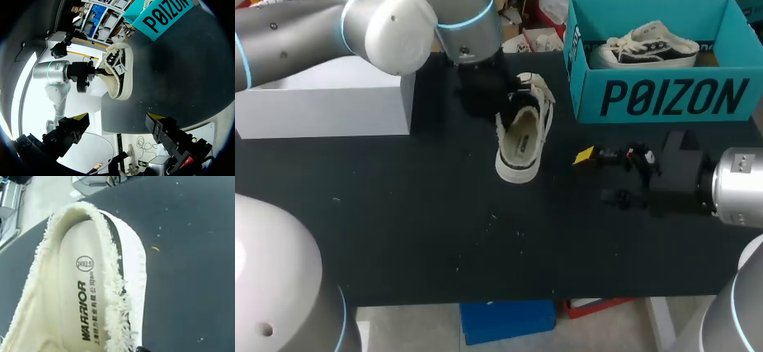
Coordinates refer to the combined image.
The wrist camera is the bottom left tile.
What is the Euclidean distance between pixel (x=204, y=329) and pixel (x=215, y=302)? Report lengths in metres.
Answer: 0.048 metres.
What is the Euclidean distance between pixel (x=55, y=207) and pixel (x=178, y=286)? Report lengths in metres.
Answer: 1.403 metres.
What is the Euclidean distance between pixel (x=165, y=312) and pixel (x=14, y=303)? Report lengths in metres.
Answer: 0.412 metres.
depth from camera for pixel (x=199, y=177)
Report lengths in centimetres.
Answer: 22.7 centimetres.
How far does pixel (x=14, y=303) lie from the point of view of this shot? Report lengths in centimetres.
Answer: 36.4 centimetres.
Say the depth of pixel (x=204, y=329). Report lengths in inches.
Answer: 7.9 inches.
